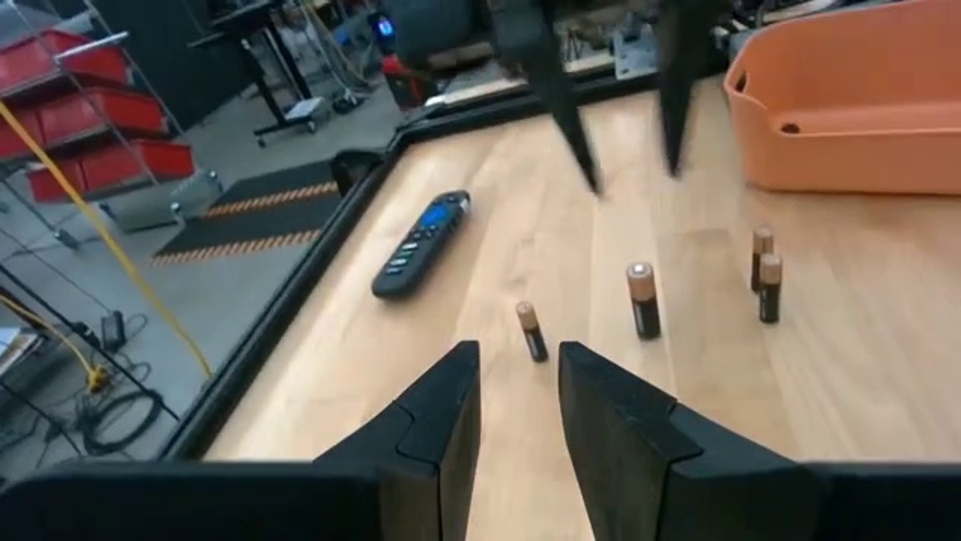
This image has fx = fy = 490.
If this image were split down the middle into two tiles, which tile would hold the orange tray at (843, 81), left or right? Format: JSON
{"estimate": "right"}
Does moving the orange tray at (843, 81) to the image centre require decreasing its x-coordinate? Format: JSON
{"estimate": "yes"}
Splitting the photo into two halves along a vertical line through the gripper, is the black remote missing from the left or right part? Format: JSON
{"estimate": "right"}
Of two statements, 'the dark battery at (772, 265) is left of the centre' and 'the dark battery at (772, 265) is right of the centre', which is false, the first or the second? Format: JSON
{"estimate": "the first"}
A point further along the ray from the dark battery at (772, 265) past the black remote lies on which side of the black remote, right or left? Format: JSON
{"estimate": "left"}
